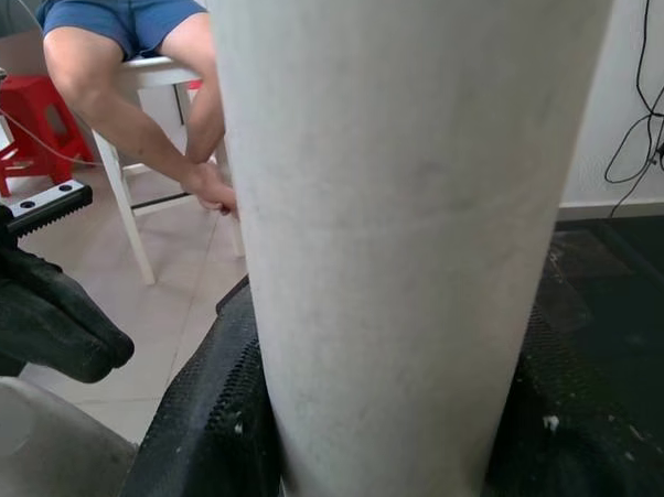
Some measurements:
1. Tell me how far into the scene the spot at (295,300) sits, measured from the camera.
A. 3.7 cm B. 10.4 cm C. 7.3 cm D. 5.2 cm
D. 5.2 cm
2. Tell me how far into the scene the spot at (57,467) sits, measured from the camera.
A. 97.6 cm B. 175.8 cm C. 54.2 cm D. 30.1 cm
D. 30.1 cm
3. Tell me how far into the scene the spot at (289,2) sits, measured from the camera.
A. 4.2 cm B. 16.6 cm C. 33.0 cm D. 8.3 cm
A. 4.2 cm
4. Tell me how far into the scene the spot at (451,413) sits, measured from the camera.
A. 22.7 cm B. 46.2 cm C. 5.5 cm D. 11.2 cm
C. 5.5 cm
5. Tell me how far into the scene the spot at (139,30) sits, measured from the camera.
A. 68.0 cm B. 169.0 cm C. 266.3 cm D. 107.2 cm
D. 107.2 cm
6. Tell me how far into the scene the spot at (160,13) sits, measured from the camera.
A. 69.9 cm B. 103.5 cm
B. 103.5 cm
